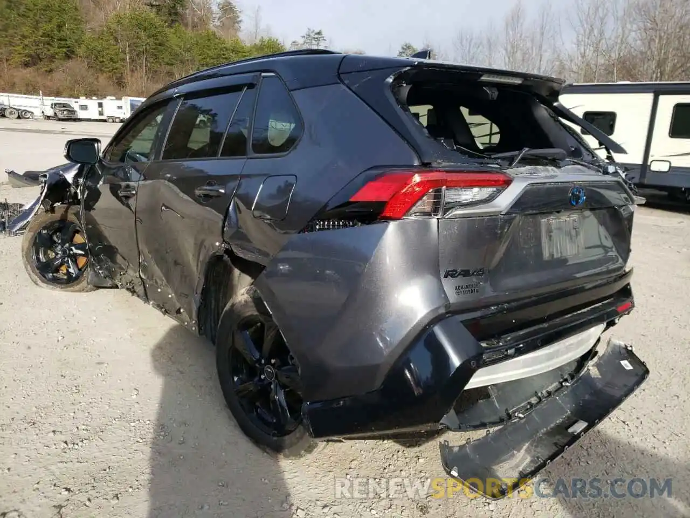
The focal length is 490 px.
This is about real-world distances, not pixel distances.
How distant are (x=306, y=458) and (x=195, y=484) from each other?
22.4 inches

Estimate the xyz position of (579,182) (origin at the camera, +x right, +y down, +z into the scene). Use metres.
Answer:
(1.03, -0.34, 2.18)

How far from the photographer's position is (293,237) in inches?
83.0

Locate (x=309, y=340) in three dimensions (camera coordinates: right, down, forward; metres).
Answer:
(-0.14, 0.33, 2.02)

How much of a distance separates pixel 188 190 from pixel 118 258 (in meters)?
1.47

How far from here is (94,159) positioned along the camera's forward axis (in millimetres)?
4020

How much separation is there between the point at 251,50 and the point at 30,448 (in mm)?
64585

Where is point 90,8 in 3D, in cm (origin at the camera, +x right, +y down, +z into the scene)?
(-3522, -3462, 6819)

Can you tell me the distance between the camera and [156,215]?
321cm

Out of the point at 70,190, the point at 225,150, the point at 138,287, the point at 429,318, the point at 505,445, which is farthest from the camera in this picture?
the point at 70,190

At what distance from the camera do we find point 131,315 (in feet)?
14.4

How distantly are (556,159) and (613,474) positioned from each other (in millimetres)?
1647

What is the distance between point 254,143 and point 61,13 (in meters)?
68.1

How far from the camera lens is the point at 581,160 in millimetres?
2627

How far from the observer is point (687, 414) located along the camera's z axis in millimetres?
3090

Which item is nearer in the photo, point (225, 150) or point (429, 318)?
point (429, 318)

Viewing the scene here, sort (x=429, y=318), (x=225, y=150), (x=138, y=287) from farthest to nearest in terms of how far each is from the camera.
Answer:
(x=138, y=287) → (x=225, y=150) → (x=429, y=318)

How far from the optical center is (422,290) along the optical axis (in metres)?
1.79

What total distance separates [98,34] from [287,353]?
69029mm

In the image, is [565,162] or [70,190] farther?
[70,190]

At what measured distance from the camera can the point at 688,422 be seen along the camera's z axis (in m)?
3.01

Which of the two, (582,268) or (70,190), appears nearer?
(582,268)

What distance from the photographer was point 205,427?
2828mm
